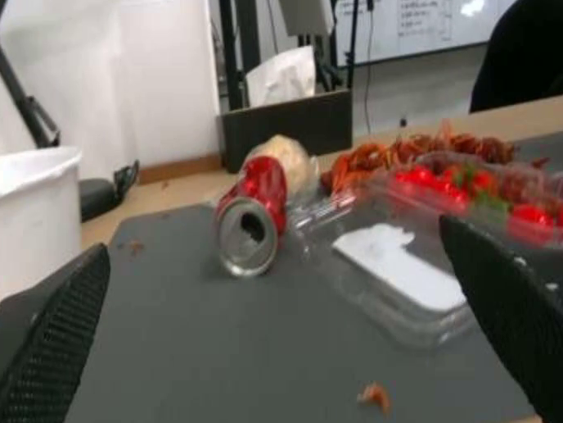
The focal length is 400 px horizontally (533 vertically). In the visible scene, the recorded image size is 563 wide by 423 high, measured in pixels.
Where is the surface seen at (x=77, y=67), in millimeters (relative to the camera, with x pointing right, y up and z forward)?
(-351, 185, 645)

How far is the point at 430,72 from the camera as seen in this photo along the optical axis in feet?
9.662

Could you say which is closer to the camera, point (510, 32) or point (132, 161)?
point (132, 161)

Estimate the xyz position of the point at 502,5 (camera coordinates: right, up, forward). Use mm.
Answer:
(1446, 1022, 2776)

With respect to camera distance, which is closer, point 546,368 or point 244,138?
point 546,368

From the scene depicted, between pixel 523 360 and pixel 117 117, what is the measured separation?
0.694 meters

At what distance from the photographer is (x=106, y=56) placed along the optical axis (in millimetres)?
652

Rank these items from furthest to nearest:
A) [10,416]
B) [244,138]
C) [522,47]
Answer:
[522,47], [244,138], [10,416]

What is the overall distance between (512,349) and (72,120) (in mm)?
718

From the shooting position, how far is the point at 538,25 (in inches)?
67.53

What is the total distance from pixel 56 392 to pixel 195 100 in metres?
0.625

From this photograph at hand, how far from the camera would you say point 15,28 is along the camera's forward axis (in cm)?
61.2

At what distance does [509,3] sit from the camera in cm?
278.3

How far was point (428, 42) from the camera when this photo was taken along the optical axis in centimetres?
272.5

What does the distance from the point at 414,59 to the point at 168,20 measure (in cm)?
244.6

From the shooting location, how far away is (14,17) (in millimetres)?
608

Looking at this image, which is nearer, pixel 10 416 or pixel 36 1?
pixel 10 416

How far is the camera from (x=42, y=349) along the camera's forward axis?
3.04 inches

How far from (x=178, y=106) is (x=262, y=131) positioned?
162 mm

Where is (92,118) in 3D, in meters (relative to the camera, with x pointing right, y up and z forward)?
(-0.334, 0.123, 0.668)

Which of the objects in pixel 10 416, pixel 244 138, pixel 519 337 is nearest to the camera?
pixel 10 416

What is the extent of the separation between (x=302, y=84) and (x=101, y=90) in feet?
1.133

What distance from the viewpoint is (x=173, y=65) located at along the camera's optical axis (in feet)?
2.140
